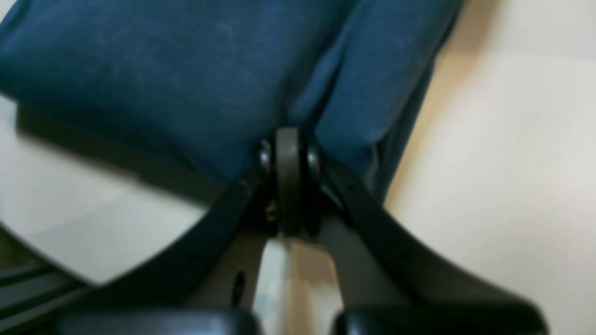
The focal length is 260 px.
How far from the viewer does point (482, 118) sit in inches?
5.22

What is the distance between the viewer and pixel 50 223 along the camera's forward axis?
0.13m

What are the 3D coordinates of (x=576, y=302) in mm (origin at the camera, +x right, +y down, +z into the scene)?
(141, 68, 126)

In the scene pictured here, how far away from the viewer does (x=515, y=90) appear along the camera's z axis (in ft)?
0.44

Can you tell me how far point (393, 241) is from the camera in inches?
2.39

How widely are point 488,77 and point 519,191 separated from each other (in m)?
0.06

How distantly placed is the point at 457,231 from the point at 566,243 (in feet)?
0.19

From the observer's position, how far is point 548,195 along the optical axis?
0.13 metres

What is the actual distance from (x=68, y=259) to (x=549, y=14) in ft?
0.93

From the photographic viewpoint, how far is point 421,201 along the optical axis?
12.9cm

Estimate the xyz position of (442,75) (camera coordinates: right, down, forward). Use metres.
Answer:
(0.076, -0.049, 0.135)

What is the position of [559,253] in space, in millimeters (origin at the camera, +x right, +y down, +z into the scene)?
(133, 44, 128)

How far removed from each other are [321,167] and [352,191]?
0.062 feet

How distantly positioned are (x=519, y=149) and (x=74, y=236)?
0.23 metres

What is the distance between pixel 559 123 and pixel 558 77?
25mm

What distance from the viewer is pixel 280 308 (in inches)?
4.97

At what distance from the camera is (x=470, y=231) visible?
128 millimetres

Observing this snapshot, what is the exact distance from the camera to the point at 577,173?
131 mm
